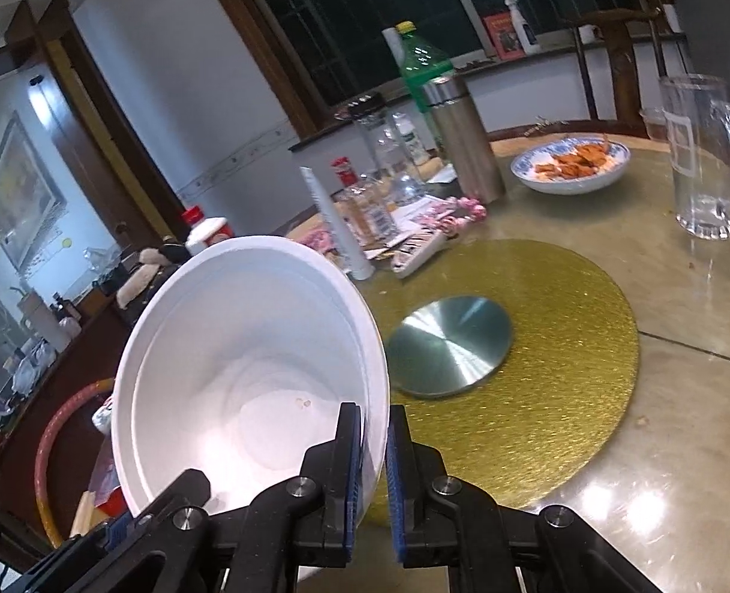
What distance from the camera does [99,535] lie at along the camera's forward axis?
11.4 cm

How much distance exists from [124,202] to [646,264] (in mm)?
1860

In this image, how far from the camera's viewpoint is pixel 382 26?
1.388 meters

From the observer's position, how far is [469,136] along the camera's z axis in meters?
0.462

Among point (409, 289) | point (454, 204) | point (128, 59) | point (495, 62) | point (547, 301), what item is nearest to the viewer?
point (547, 301)

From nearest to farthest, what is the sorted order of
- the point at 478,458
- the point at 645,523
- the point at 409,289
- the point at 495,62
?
1. the point at 645,523
2. the point at 478,458
3. the point at 409,289
4. the point at 495,62

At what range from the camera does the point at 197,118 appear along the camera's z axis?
1634mm

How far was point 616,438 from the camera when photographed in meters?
0.199

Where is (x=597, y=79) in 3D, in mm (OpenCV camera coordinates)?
(930, -897, 1080)

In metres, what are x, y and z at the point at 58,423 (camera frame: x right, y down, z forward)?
(-1.035, 0.403, 0.864)

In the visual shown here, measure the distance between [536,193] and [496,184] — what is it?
66mm

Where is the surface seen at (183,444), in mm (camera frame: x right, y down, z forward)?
(-98, 78, 170)

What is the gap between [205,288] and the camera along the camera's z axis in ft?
0.582

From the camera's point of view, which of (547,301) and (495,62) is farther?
(495,62)

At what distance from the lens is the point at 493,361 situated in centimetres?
27.9

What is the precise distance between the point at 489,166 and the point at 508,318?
0.276 m

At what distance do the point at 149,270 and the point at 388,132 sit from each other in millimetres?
559

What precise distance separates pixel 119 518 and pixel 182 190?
7.067ft

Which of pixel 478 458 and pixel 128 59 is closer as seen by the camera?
pixel 478 458

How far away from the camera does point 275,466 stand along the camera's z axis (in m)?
0.169

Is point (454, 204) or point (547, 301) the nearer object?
point (547, 301)

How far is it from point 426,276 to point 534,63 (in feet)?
4.554

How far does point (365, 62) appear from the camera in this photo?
1501 millimetres
